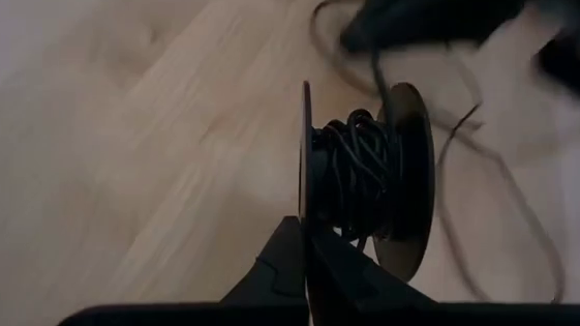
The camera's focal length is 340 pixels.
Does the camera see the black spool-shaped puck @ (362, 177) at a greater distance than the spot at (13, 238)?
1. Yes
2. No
2
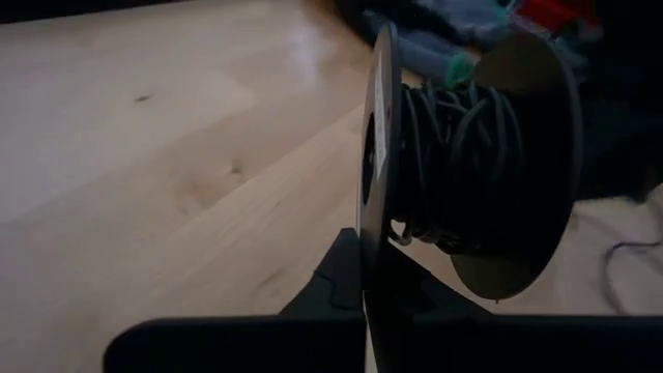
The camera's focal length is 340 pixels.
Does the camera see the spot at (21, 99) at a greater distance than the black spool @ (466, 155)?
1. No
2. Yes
2
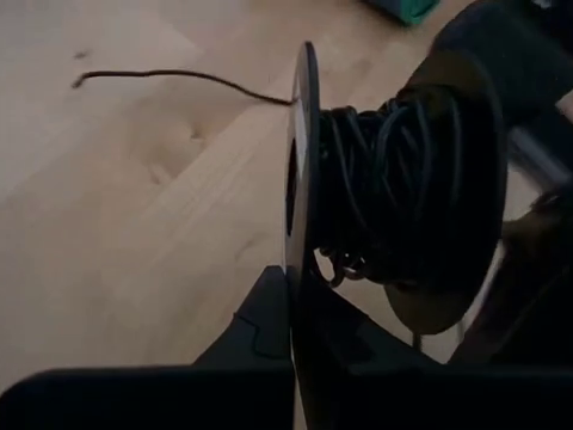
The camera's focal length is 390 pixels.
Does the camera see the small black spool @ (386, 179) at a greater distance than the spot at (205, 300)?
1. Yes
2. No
2
